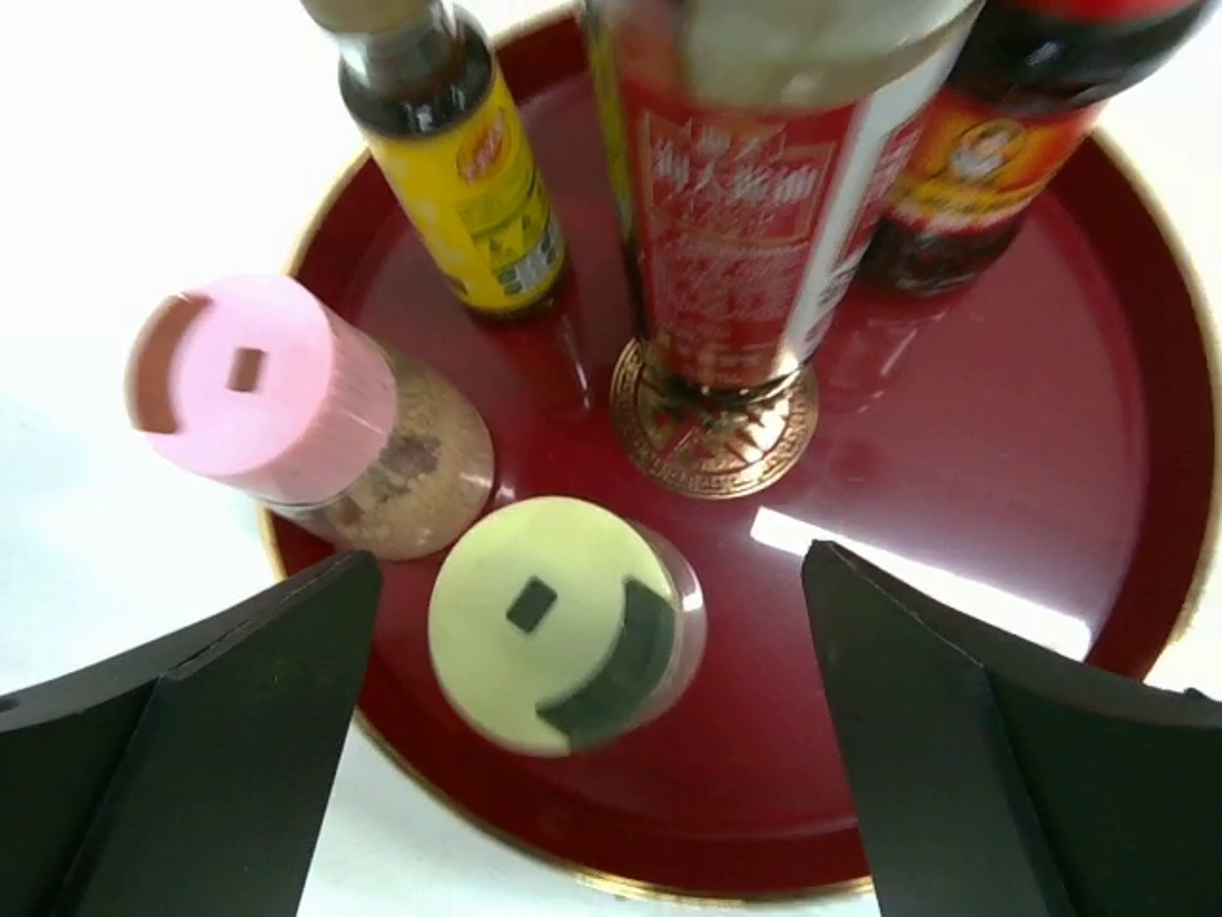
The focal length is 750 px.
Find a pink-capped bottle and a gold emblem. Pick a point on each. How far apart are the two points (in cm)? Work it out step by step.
Pink-capped bottle: at (260, 392), depth ≈ 15.5 cm
Gold emblem: at (707, 449), depth ≈ 25.2 cm
Offset across the image ≈ 10.5 cm
Depth offset = 25.2 − 15.5 = 9.7 cm
Straight-line distance = √(offset across the image² + depth offset²) = √(10.5² + 9.7²) = 14.3 cm
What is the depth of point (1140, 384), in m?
0.24
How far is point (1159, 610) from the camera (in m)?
0.21
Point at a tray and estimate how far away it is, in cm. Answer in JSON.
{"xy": [1012, 447], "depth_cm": 24.5}
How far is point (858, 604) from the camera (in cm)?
11.7
